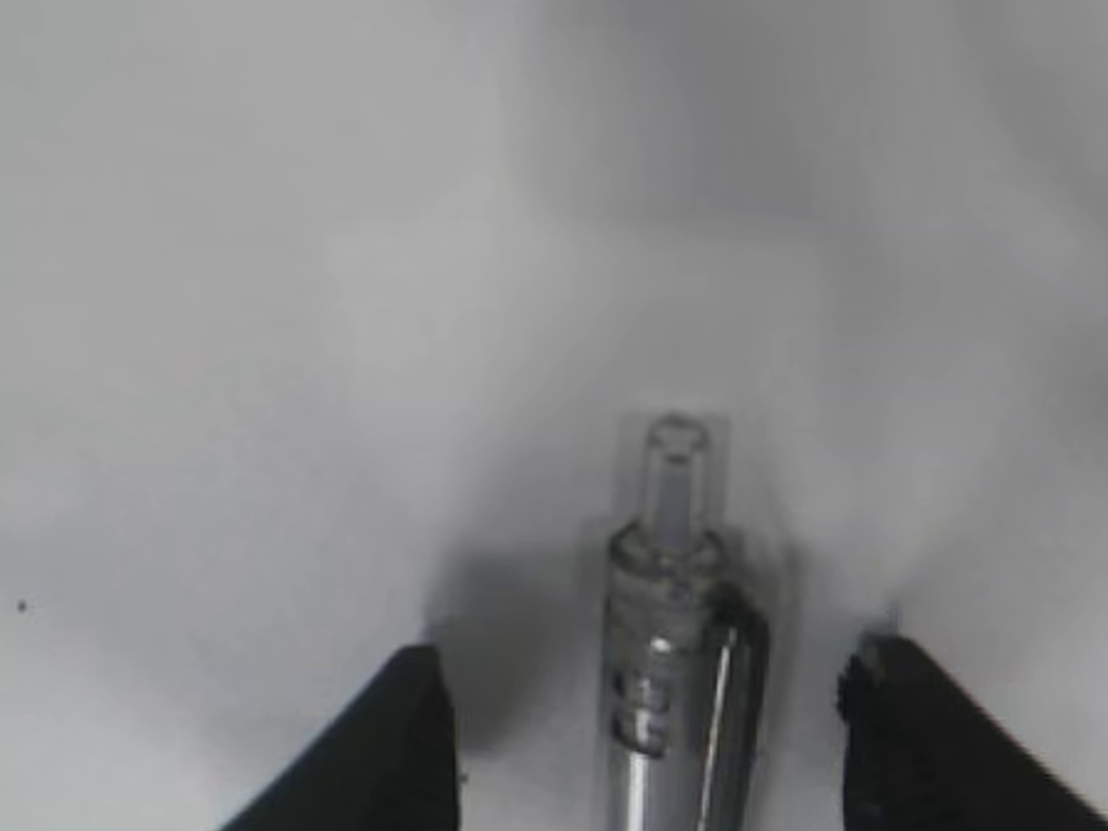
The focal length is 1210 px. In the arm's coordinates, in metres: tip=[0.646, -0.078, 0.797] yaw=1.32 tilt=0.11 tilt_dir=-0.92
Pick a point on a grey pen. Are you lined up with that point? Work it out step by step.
Grey pen: pixel (664, 730)
Spot straight below the gripper: (643, 677)
Gap right in the picture ≈ 0.003 m
Gap up in the picture ≈ 0.001 m
Picture right, in the arm's axes = (cos(yaw), sin(yaw)) = (cos(1.32), sin(1.32)) = (0.248, 0.969)
Picture up, in the arm's axes = (-sin(yaw), cos(yaw)) = (-0.969, 0.248)
Move = gap right × picture right + gap up × picture up = 0.003 × (0.248, 0.969) + 0.001 × (-0.969, 0.248) = (0.000, 0.003) m
Target = tip + move = (0.646, -0.078) + (0.000, 0.003) = (0.646, -0.075) m
Length of the move = √(0.000² + 0.003²) = 0.003 m
Lined up (within 0.02 m)? 0.003 < 0.02, so yes
